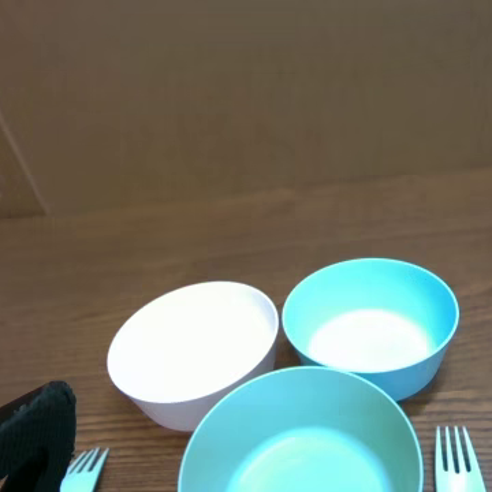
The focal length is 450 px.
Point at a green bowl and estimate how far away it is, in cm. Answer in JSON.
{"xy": [309, 431], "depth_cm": 27.3}
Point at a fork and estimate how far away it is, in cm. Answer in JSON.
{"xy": [84, 470], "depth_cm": 27.1}
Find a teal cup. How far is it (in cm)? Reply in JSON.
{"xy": [372, 308], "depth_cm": 37.0}
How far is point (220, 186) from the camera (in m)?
0.62
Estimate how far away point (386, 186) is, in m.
0.58
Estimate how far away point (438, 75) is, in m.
0.53
